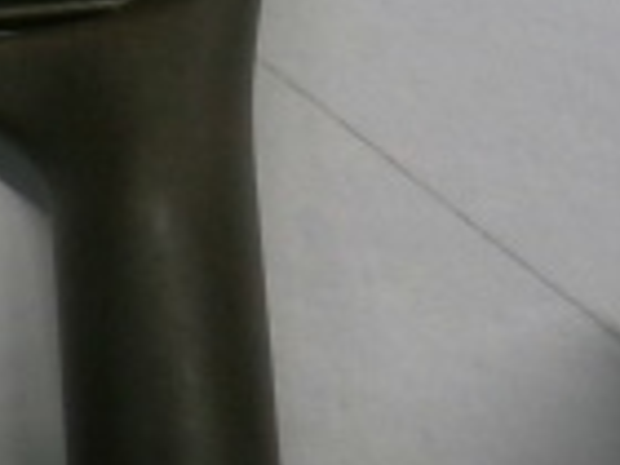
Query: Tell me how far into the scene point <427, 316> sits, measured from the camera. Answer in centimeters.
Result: Depth: 10.3 centimeters.
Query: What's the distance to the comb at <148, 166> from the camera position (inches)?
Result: 3.3 inches from the camera.
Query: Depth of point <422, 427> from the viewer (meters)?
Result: I'd say 0.101 meters.
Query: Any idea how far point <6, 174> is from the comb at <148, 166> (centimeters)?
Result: I get 1.9 centimeters.
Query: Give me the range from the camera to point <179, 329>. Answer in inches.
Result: Point <179, 329> sits about 3.2 inches away.
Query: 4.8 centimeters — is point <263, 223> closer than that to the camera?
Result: no
